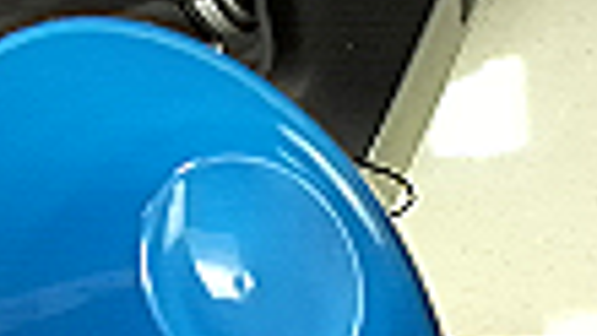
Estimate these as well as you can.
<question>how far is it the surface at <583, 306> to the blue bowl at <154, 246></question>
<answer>roughly 716 mm</answer>
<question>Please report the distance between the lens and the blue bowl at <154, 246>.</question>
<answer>The blue bowl at <154, 246> sits about 200 mm away.</answer>
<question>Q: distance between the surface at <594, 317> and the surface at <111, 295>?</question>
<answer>About 737 mm, straight-line.</answer>
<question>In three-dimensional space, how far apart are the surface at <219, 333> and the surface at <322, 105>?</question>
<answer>My estimate is 258 mm.</answer>
